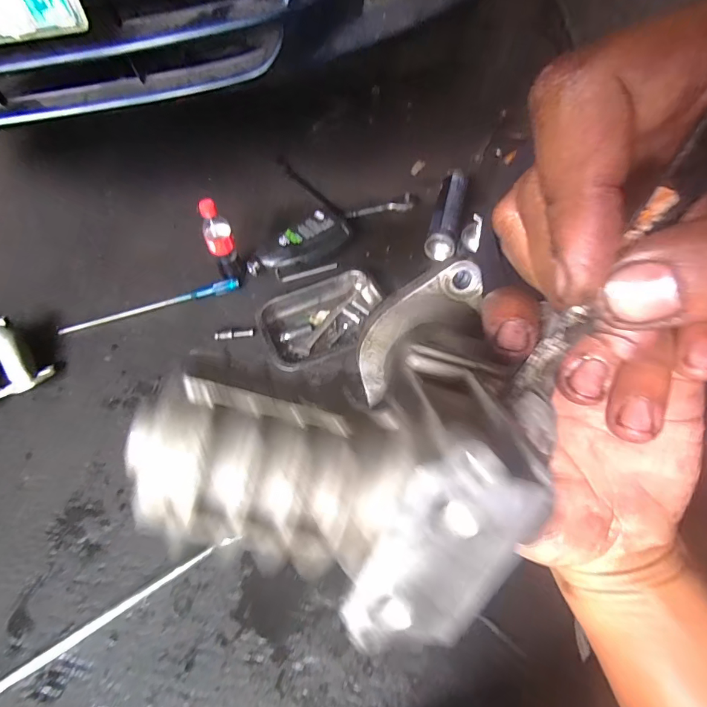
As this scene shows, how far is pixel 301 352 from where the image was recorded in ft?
2.747

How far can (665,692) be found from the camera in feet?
0.651

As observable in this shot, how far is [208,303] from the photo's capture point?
0.920m

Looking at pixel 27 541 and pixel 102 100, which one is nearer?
pixel 102 100

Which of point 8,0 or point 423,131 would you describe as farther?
point 423,131

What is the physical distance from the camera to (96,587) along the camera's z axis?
0.650 metres

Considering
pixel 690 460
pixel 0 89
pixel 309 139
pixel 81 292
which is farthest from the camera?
pixel 309 139

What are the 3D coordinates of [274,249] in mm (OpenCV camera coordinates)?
(-170, -224, 922)

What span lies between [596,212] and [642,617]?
20.3 cm

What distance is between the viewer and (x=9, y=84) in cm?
56.2

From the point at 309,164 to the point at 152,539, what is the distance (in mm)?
1121

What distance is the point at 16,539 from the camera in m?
0.688

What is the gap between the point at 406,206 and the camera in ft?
3.381

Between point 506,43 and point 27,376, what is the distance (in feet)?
5.344

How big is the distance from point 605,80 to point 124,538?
2.658ft

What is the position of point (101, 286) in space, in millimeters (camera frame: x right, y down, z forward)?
(-591, -158, 993)

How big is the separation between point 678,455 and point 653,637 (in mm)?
87

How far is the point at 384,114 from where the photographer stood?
128.7cm

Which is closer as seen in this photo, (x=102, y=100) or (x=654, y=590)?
(x=654, y=590)

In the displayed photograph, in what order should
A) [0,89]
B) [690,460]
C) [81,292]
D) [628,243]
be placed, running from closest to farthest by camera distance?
[628,243], [690,460], [0,89], [81,292]

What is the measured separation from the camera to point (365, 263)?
39.41 inches

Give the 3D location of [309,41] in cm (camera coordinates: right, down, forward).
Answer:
(-6.1, -42.3, 58.3)

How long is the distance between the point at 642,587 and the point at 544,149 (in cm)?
20.9
